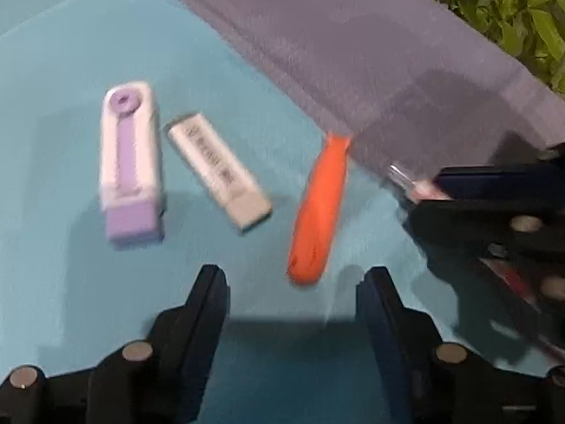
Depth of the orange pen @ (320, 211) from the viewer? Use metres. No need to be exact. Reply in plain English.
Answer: Measured from the camera, the orange pen @ (320, 211) is 0.15 m away.
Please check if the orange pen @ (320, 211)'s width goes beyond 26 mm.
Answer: No.
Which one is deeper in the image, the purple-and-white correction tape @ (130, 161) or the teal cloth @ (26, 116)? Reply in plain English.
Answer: In this photo, of the teal cloth @ (26, 116) and the purple-and-white correction tape @ (130, 161), the more distant one is the teal cloth.
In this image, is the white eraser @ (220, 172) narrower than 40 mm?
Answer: Yes.
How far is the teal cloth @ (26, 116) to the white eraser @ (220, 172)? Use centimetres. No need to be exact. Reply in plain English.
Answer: The real-world distance between the teal cloth @ (26, 116) and the white eraser @ (220, 172) is approximately 12 cm.
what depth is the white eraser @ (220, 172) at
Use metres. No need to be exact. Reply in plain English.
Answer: In camera coordinates, the white eraser @ (220, 172) has a depth of 0.15 m.
